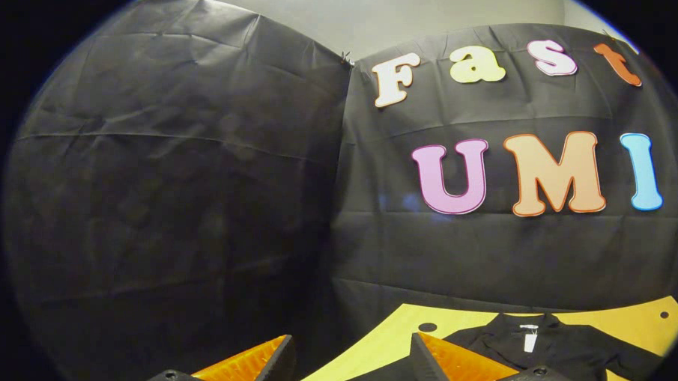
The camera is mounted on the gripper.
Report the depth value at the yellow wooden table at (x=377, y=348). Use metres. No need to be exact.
0.42 m
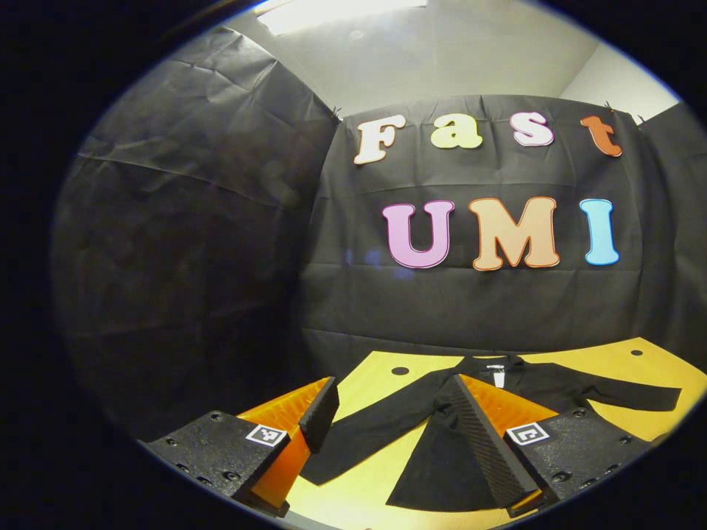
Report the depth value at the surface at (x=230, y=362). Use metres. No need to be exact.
0.61 m
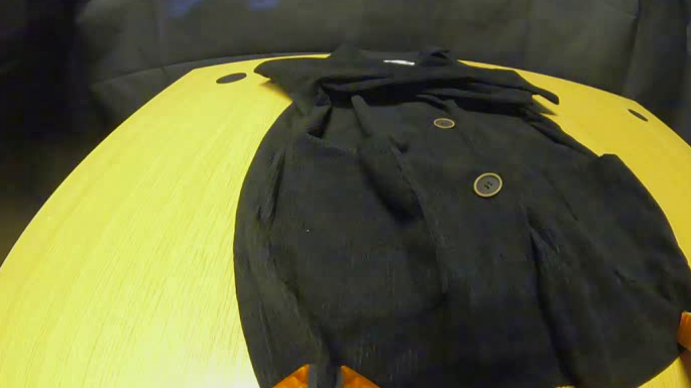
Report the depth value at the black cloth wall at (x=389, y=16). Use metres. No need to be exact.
0.65 m
